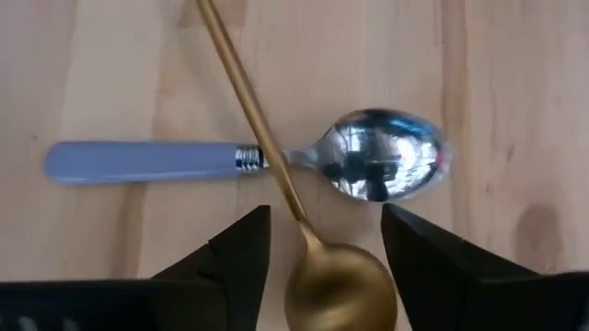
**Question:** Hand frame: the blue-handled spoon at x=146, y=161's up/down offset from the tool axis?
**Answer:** up by 1.6 cm

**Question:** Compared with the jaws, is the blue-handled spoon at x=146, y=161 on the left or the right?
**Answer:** left

